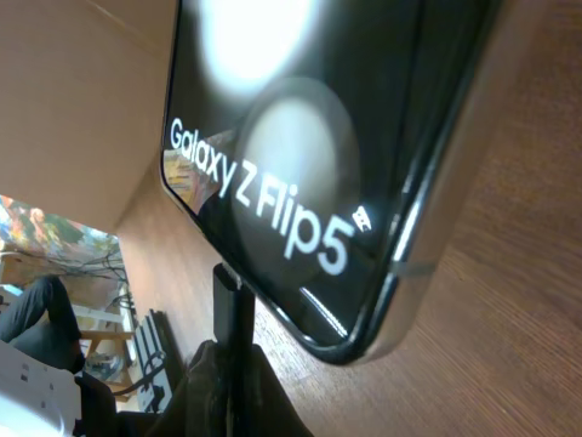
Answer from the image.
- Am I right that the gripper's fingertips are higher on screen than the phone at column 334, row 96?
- No
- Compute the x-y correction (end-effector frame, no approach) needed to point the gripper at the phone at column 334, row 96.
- Right 12mm and up 65mm
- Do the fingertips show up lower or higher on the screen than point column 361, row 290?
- Lower
